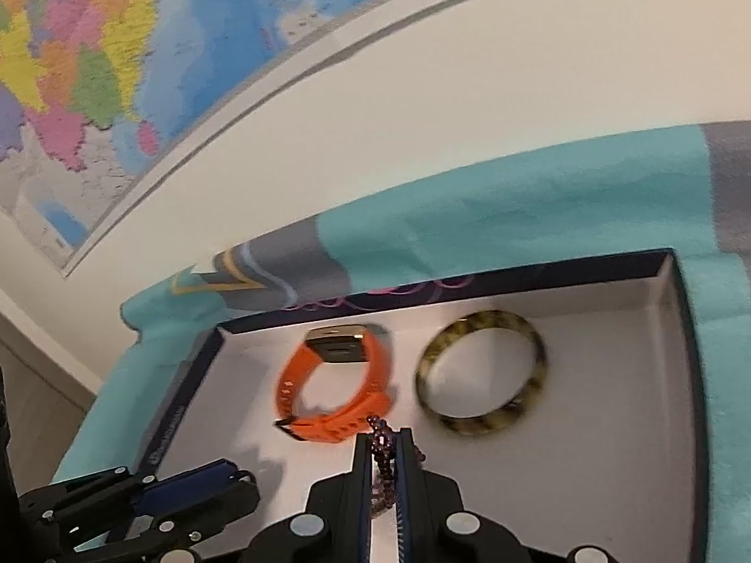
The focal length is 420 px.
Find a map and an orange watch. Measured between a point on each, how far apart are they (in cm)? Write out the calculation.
Map: at (111, 60), depth ~ 21.7 cm
Orange watch: at (348, 343), depth ~ 21.6 cm
Offset in the image plane ~ 29.5 cm
Depth offset = 21.7 - 21.6 = 0.1 cm
Straight-line distance = sqrt(offset in the image plane**2 + depth offset**2) = sqrt(29.5**2 + 0.1**2) = 29.5 cm
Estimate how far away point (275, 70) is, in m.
0.209
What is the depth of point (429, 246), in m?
0.255
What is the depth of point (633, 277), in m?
0.143
